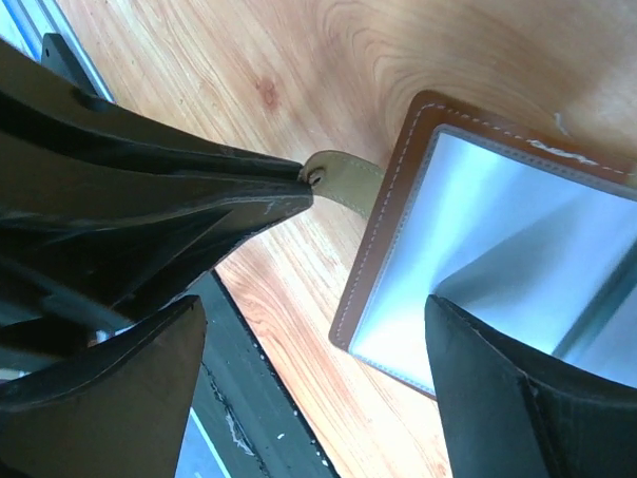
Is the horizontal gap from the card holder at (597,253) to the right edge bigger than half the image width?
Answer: no
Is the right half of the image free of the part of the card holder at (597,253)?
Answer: no
